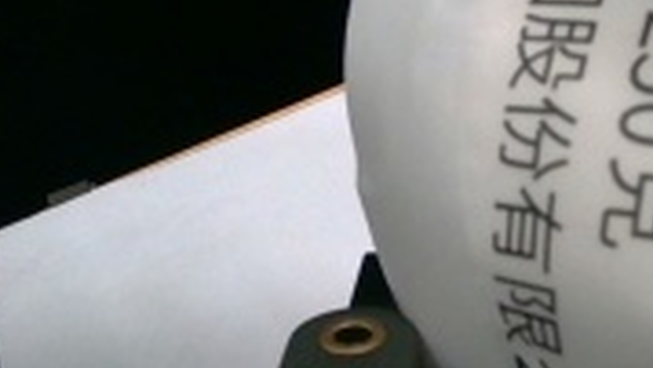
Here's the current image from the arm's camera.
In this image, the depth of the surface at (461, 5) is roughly 0.072 m.
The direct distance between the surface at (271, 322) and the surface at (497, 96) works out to 0.236 m.
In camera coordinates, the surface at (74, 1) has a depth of 0.751 m.
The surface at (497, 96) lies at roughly 0.069 m from the camera.
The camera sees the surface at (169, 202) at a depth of 0.377 m.
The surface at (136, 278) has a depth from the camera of 0.338 m.
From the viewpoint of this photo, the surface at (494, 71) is 0.069 m away.
